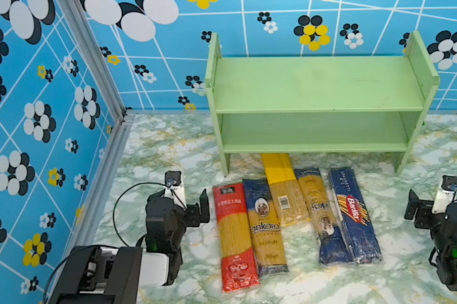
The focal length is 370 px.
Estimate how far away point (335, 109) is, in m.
0.858
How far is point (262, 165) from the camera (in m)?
1.072
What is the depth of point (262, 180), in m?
1.032
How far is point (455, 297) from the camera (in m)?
0.855
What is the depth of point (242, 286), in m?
0.848
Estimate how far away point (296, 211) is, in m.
0.956
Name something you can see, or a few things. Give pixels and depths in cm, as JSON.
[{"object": "green wooden shelf", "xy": [341, 105], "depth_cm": 85.9}]
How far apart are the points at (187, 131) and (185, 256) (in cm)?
41.3
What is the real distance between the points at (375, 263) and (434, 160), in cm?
39.3
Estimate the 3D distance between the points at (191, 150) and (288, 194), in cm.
34.3
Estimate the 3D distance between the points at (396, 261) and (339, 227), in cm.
15.7
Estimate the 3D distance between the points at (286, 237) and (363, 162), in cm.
33.2
